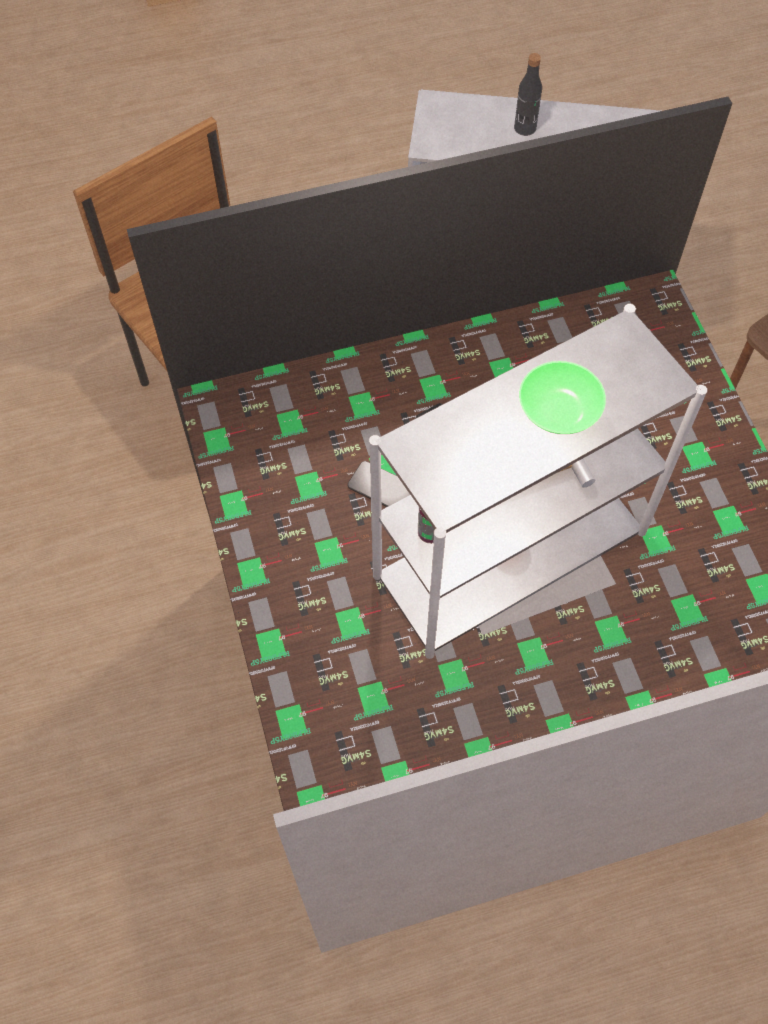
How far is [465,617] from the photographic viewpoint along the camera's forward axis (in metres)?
2.281

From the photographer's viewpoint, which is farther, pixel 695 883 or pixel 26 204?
pixel 26 204

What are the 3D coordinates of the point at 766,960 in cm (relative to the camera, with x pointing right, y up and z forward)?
(94.0, -110.3, 289.2)

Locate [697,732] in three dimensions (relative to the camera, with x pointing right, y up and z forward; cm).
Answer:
(52.9, -37.2, 198.6)

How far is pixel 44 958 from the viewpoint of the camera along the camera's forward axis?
2.899 meters

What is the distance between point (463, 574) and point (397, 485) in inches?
16.78

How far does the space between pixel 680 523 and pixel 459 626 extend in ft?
1.683

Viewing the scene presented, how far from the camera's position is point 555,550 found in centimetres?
234.9

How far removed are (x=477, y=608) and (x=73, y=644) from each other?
4.787 feet

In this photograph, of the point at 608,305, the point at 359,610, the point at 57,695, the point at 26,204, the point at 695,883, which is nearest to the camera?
the point at 359,610

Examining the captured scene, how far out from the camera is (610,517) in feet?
7.819

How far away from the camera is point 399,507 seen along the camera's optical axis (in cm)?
211.2

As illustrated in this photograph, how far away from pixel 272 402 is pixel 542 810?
1017 mm

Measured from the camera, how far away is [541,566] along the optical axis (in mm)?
2332

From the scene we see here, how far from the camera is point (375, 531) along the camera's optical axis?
84.67 inches

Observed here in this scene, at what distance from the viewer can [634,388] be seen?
193.1 cm

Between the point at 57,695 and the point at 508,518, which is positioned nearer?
the point at 508,518

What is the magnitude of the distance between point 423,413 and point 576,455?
687mm

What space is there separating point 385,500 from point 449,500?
1.919ft

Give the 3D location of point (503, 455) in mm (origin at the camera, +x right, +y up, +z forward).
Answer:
(190, 90, 1872)

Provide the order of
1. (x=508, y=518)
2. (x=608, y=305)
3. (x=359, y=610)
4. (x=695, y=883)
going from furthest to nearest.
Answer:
(x=695, y=883) > (x=608, y=305) > (x=359, y=610) > (x=508, y=518)

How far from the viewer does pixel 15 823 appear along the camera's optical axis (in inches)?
120.24
